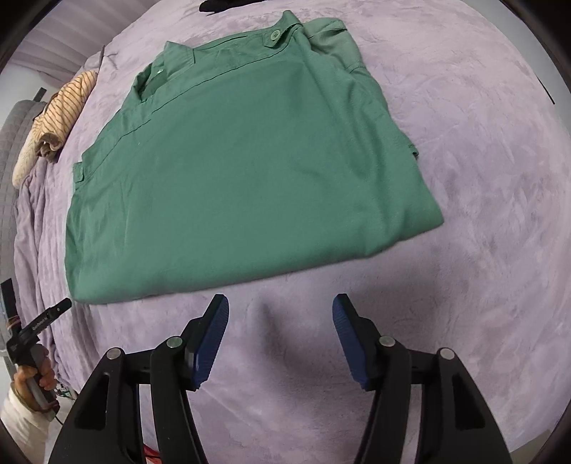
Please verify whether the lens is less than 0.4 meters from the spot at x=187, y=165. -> Yes.
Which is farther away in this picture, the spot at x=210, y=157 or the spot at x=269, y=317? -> spot at x=210, y=157
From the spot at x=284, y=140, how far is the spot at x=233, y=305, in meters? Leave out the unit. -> 0.134
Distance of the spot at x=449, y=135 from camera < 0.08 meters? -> No.
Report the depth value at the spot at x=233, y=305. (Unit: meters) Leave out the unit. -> 0.160
